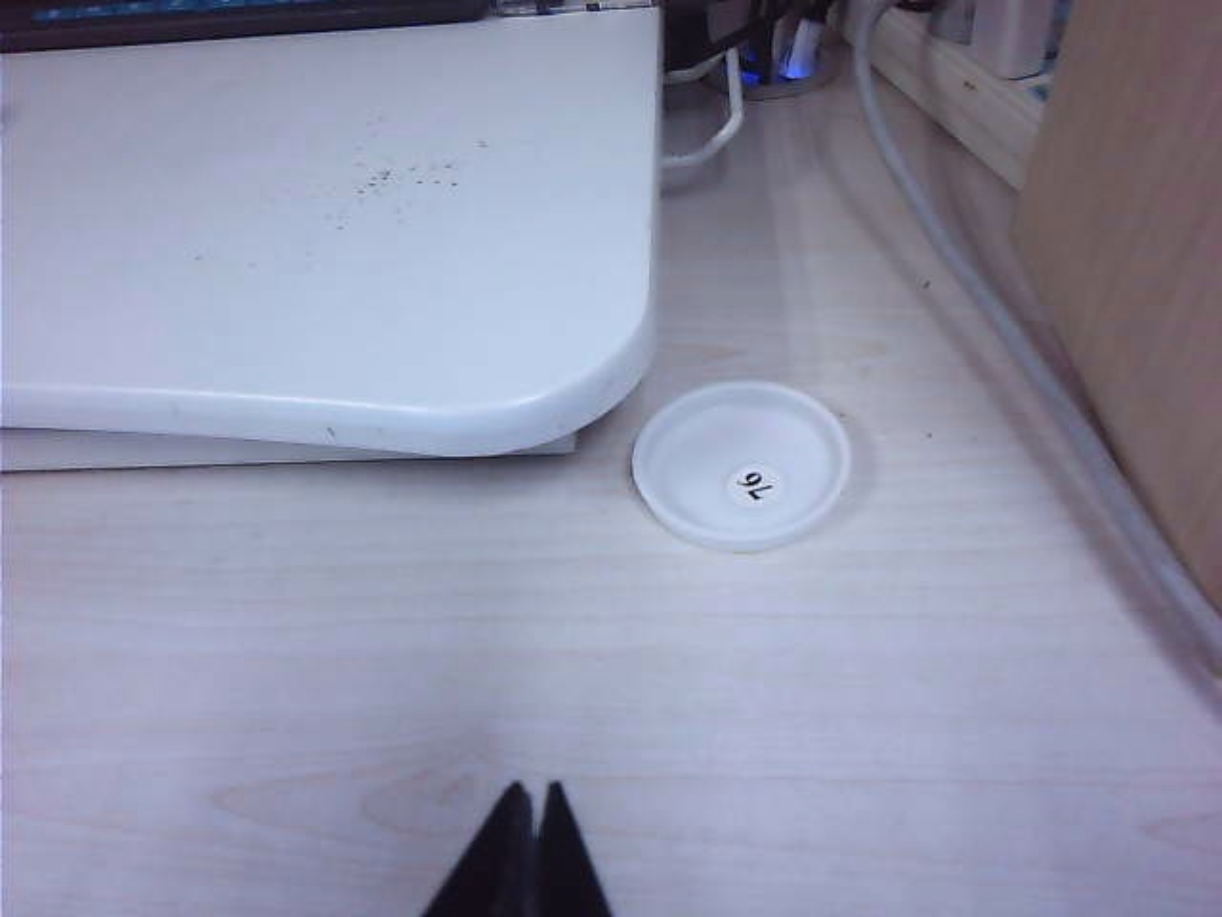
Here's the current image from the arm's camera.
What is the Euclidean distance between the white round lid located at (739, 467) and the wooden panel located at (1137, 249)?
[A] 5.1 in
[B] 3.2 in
[A]
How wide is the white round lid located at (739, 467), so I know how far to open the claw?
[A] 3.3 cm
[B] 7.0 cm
[B]
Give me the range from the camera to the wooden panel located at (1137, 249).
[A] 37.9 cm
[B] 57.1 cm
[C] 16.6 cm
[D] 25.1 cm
[D]
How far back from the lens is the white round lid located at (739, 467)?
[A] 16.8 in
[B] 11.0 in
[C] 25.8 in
[B]
